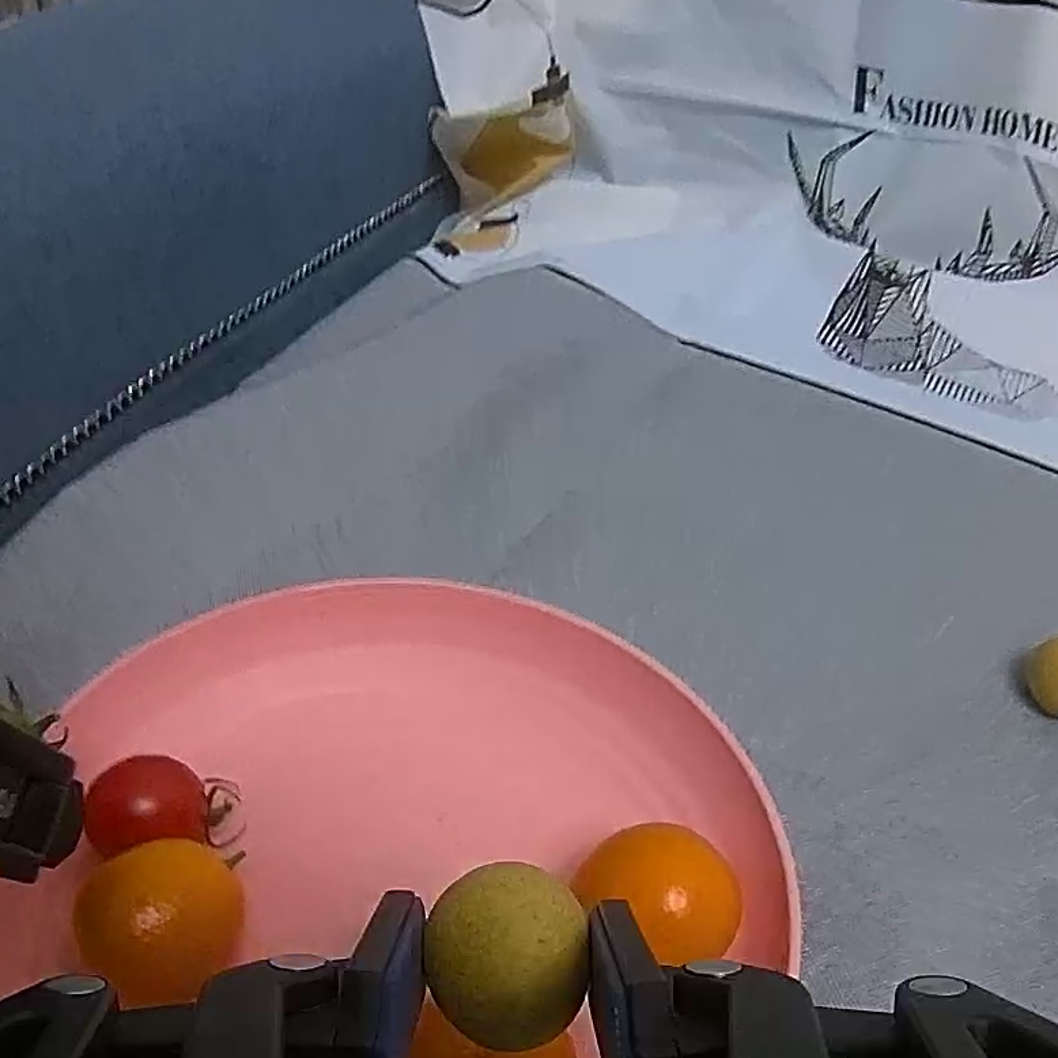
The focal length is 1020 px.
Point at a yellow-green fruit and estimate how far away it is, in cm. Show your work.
Location: (506, 928)
Endpoints: (505, 862), (505, 1050)
Apparent size = 1050 - 862 = 188 px
True size ≈ 2.6 cm
Distance = focal length × true size / apparent size = 1020 × 2.6 / 188 = 14.1 cm
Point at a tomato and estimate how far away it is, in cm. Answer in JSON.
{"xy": [144, 800], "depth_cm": 23.4}
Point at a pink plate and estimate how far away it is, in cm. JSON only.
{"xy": [400, 732], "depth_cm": 27.6}
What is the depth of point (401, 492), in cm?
35.2
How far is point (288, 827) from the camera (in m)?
0.256
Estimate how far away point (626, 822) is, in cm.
25.5
